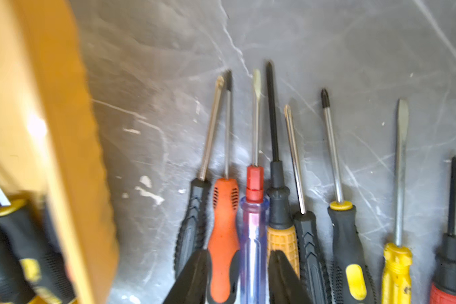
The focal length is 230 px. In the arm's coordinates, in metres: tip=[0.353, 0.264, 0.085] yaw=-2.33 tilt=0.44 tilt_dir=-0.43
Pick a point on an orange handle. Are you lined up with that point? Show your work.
Orange handle: pixel (223, 246)
Spot straight below the gripper: (244, 207)
Gap right in the picture ≈ -0.013 m
Gap up in the picture ≈ -0.024 m
Picture right, in the arm's axes = (cos(yaw), sin(yaw)) = (cos(-2.33), sin(-2.33)) = (-0.688, -0.725)
Picture up, in the arm's axes = (-sin(yaw), cos(yaw)) = (0.725, -0.688)
Move = gap right · picture right + gap up · picture up = -0.013 · (-0.688, -0.725) + (-0.024) · (0.725, -0.688) = (-0.008, 0.026) m
Target = tip + move = (0.353, 0.264) + (-0.008, 0.026) = (0.345, 0.290) m
Length of the move = √((-0.008)² + 0.026²) = 0.027 m
Lined up (within 0.02 m)? 0.027 ≥ 0.02, so no
